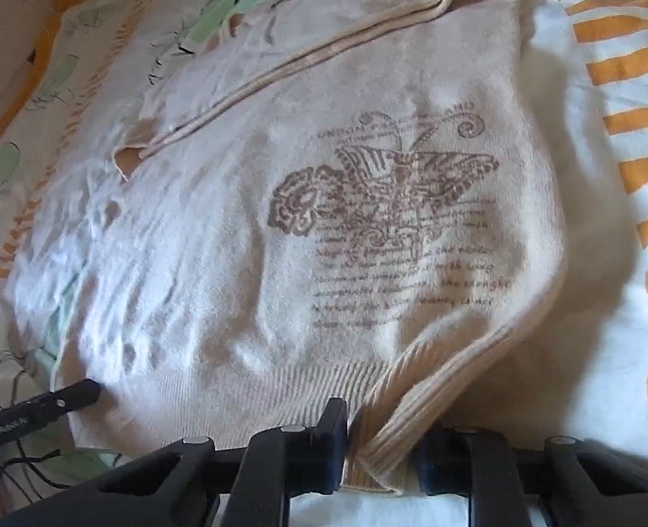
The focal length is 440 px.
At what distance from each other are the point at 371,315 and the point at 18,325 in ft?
1.484

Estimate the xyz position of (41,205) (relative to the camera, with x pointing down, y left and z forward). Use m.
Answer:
(-0.100, 0.443, 0.590)

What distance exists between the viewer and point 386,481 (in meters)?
0.111

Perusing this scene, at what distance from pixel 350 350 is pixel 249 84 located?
0.777ft

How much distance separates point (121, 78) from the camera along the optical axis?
645 millimetres

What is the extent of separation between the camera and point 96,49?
83.9 cm

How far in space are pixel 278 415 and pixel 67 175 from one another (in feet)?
1.872

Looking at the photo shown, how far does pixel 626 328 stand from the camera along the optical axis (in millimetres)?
116

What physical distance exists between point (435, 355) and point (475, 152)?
3.85 inches

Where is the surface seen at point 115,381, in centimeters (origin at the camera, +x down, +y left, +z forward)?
(7.3, 13.9, 26.1)

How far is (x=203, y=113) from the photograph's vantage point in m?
0.350

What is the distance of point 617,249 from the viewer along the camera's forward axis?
5.20 inches

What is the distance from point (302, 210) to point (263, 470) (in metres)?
0.160

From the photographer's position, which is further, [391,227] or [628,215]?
[391,227]

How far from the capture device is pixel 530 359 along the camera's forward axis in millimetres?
129

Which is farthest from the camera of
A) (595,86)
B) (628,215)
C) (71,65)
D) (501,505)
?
(71,65)

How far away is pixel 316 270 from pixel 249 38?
0.876ft

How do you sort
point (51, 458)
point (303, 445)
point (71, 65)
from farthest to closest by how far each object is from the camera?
1. point (71, 65)
2. point (51, 458)
3. point (303, 445)

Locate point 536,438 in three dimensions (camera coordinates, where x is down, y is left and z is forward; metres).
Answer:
(0.052, -0.063, 0.115)

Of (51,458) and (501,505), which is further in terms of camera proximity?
(51,458)

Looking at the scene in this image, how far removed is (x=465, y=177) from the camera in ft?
0.581

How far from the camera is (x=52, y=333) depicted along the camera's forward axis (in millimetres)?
379

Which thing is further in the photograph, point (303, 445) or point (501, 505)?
point (303, 445)
